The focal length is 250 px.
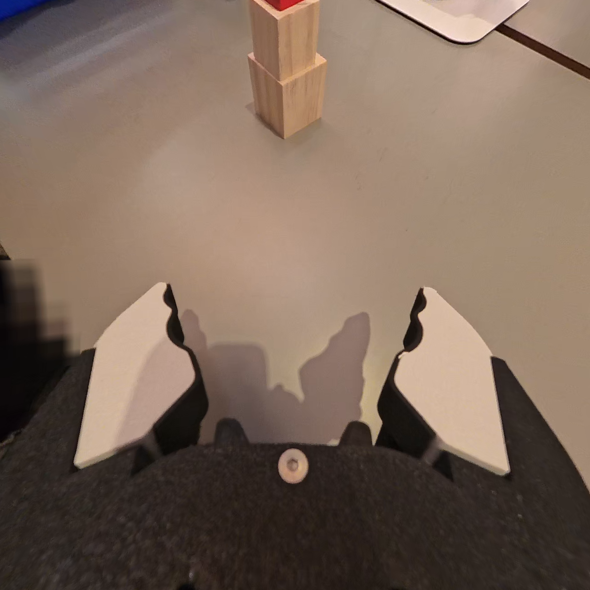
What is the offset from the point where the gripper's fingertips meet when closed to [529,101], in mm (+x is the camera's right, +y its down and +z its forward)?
(259, -205, 130)

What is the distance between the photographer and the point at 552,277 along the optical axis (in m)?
0.209

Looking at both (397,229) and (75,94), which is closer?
(397,229)

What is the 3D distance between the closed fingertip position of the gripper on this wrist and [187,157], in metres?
0.198

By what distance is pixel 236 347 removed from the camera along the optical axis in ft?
0.626

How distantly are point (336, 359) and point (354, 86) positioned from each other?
30.3 cm

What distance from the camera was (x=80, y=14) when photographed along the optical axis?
31.8 centimetres

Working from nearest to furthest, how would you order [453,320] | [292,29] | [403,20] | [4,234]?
[453,320], [292,29], [4,234], [403,20]

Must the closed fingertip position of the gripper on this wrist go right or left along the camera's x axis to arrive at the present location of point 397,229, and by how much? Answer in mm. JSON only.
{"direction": "right", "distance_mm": 92}

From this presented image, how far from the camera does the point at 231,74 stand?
286 mm

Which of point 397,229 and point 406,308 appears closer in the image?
point 406,308

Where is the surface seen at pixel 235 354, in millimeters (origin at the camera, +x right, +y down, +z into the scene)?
(-46, 45, 189)

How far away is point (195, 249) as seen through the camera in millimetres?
217

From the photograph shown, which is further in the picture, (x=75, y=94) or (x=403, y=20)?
(x=403, y=20)

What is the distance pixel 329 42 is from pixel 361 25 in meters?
0.054

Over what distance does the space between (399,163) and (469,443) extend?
26.0 centimetres

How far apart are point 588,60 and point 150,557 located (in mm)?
555

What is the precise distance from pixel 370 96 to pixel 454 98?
93 mm

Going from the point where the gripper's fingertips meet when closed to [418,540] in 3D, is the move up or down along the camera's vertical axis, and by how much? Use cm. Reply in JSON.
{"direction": "down", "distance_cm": 4.9}

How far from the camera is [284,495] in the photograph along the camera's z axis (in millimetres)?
45

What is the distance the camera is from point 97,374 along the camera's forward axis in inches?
2.80

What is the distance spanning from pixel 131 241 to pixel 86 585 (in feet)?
0.764

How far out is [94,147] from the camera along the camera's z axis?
25.1 cm

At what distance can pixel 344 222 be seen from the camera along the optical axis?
8.89 inches

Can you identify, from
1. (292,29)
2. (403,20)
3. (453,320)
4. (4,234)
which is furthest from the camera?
(403,20)

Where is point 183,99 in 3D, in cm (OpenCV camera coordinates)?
(-12.3, -21.6, 27.3)

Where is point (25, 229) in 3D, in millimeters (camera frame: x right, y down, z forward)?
(-240, -59, 221)
